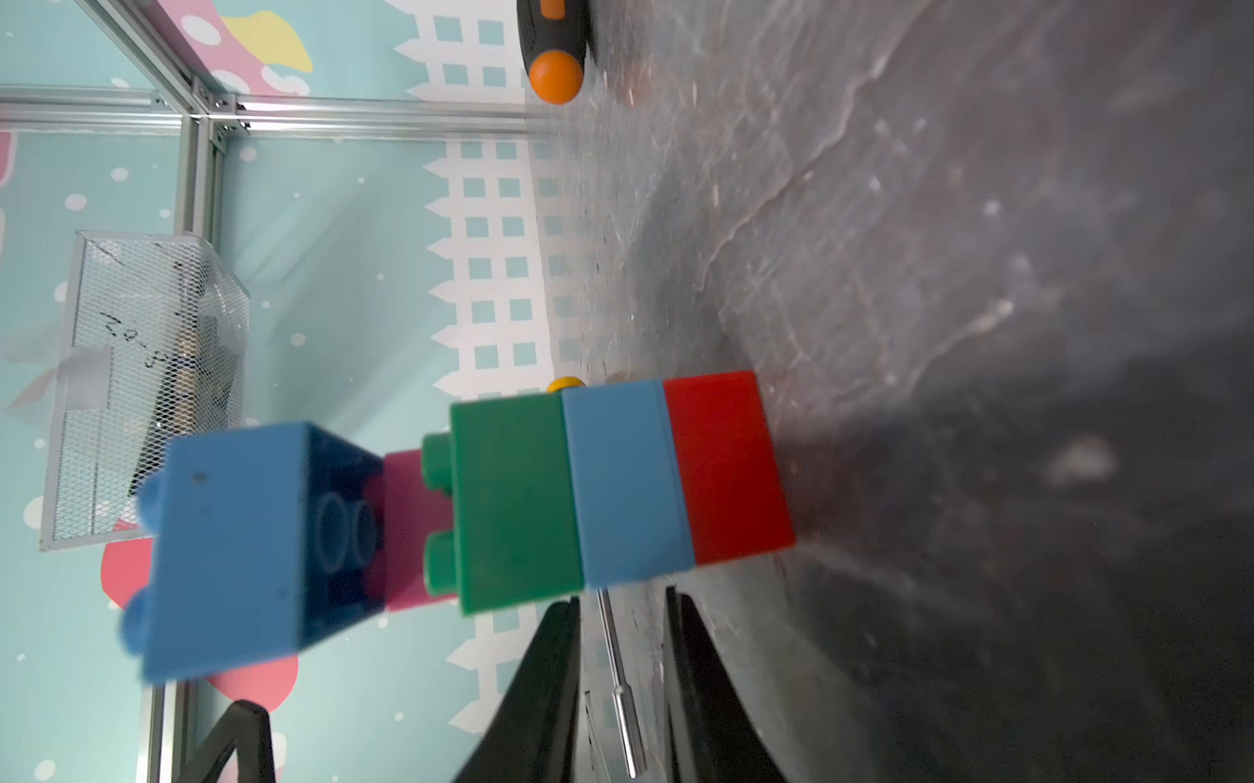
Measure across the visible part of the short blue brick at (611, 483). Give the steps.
Real size ~ 1.8 cm
Edges: (573, 490), (677, 472)
Size in the image = sqrt((677 - 573)**2 + (490 - 472)**2) = 106 px
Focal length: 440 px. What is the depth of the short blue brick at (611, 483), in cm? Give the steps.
Depth = focal length * real size / size in the image = 440 * 1.8 / 106 = 7.5 cm
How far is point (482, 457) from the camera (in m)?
0.071
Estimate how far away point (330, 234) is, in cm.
58.1
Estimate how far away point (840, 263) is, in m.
0.061
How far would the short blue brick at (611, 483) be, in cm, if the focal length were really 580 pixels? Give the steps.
Depth = focal length * real size / size in the image = 580 * 1.8 / 106 = 9.8 cm
